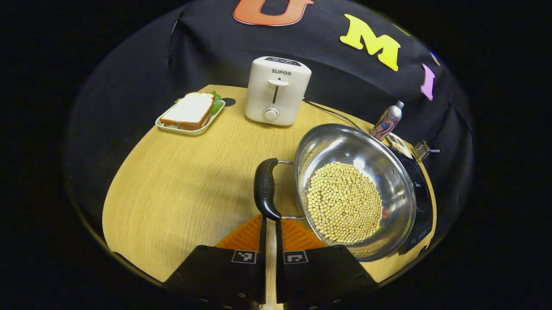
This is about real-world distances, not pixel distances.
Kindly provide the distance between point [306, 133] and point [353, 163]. Roughly 14.5 cm.
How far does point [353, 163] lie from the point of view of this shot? Roughly 25.7 cm.
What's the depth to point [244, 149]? Roughly 24.0 cm.
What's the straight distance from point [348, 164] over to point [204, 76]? Roughly 61.0 cm.
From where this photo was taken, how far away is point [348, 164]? Roughly 25.8 cm.
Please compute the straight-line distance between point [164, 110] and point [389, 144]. Roughly 92.2 cm.
